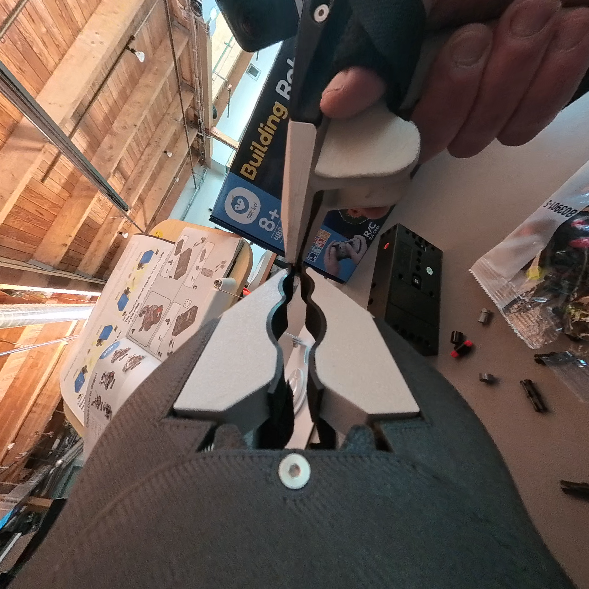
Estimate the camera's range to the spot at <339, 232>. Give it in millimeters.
368 mm.

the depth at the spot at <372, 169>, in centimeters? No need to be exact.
11 cm.

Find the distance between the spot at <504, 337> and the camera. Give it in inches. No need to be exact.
6 in.

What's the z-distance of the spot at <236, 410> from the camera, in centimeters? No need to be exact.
6 cm.

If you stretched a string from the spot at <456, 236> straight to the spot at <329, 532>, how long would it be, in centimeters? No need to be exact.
26 cm.

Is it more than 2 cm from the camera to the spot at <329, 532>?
Yes.

